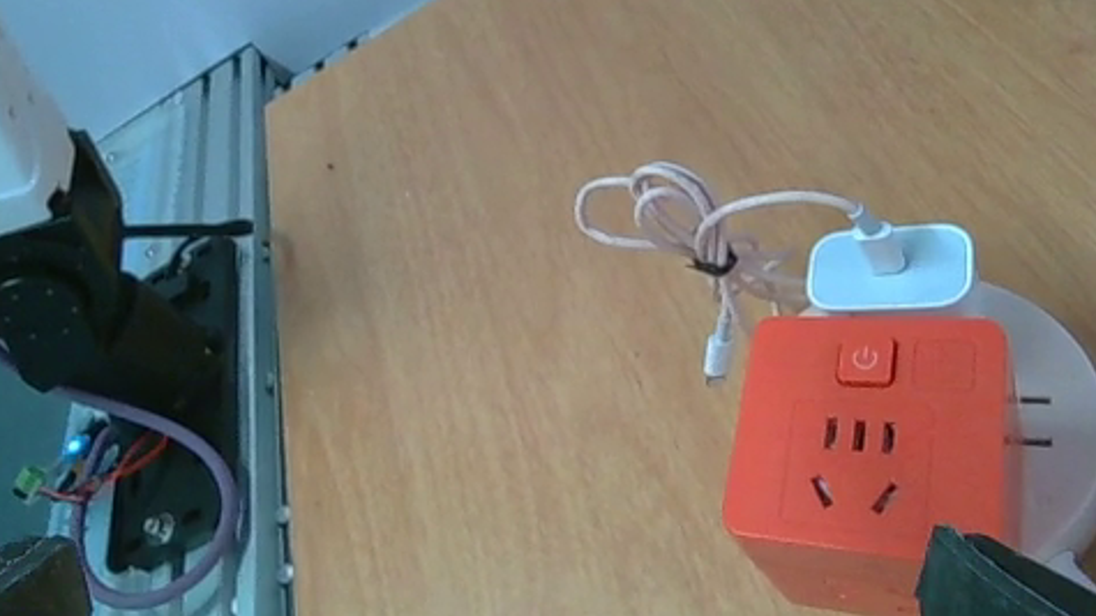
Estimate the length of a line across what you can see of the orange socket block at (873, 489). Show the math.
Real span ~ 7.5 cm
Opposite edges: (873, 317), (873, 614)
Span in pixels = 614 - 317 = 297 px
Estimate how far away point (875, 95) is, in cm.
37.7
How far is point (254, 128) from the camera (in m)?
0.625
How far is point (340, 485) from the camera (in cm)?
39.8
